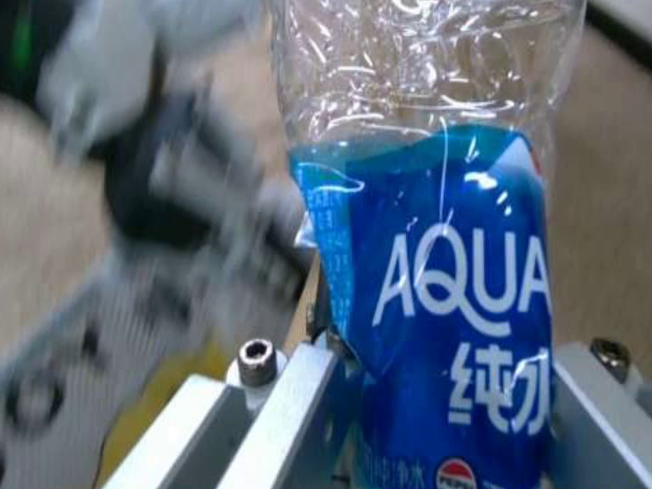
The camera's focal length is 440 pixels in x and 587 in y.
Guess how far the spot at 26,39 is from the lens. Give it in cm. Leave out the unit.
16.7

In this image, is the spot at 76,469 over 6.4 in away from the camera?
yes

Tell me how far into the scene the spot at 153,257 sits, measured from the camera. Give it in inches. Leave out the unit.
8.3

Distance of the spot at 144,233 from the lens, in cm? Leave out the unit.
19.6

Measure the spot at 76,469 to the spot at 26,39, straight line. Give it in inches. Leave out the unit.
5.5

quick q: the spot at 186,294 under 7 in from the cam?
no

